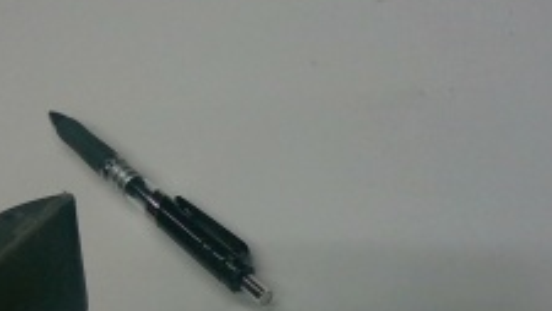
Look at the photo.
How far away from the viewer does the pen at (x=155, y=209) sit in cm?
Roughly 19.7 cm from the viewpoint.
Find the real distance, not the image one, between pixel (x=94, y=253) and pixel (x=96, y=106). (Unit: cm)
About 8.4 cm.
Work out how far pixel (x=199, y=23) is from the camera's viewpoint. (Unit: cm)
The depth is 28.2 cm.
